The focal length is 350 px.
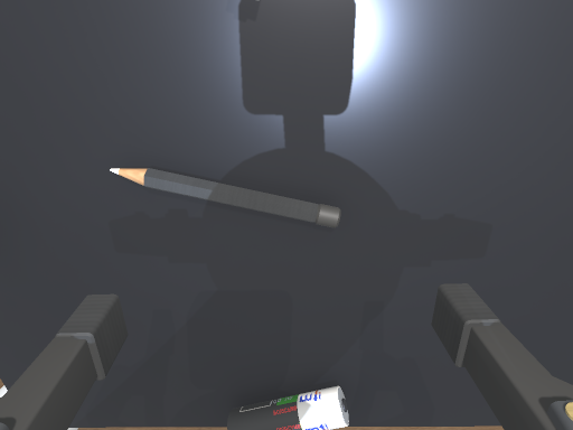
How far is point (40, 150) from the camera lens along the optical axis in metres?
0.164

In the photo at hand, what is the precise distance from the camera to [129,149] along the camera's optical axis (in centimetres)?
16.0

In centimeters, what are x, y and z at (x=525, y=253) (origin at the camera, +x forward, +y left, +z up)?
(16.8, -11.3, -1.8)

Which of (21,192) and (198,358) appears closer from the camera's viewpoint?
(21,192)

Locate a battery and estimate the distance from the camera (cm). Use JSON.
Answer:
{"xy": [294, 412], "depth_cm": 20.2}

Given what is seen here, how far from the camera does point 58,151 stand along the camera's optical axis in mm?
163

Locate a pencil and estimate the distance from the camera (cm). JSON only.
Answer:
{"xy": [234, 196], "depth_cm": 15.7}

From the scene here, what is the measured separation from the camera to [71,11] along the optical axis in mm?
139

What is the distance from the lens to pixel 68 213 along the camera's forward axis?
0.580ft

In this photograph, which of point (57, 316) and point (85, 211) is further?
point (57, 316)

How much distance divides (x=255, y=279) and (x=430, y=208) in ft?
0.303

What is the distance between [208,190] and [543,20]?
0.143m

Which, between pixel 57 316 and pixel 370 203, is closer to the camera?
pixel 370 203

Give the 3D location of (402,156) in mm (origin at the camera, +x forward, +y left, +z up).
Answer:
(153, -50, 25)

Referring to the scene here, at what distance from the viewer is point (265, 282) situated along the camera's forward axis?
185 mm

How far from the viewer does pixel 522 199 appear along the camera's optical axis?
15.7 centimetres

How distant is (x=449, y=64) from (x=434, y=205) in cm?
5.9

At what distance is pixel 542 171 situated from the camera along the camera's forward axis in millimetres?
151

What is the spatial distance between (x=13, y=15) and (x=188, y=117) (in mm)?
77
